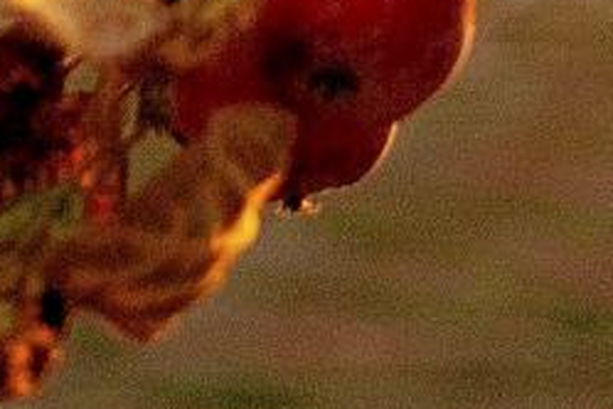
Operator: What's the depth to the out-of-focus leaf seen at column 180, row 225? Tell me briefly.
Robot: Roughly 426 mm.
